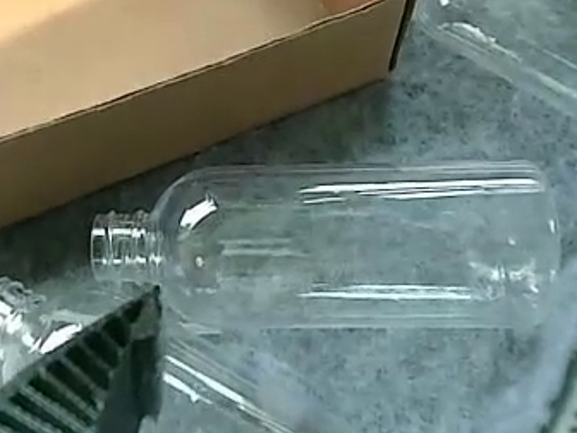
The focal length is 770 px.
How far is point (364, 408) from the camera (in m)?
0.197
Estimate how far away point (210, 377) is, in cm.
20.4
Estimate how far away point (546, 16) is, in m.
0.257
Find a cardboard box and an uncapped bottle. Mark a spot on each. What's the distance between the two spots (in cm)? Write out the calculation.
Cardboard box: at (150, 126), depth ≈ 21.5 cm
Uncapped bottle: at (354, 244), depth ≈ 22.0 cm
Offset in the image plane ≈ 6.7 cm
Depth offset = 22.0 − 21.5 = 0.5 cm
Total distance = √(offset in the image plane² + depth offset²) = √(6.7² + 0.5²) = 6.7 cm
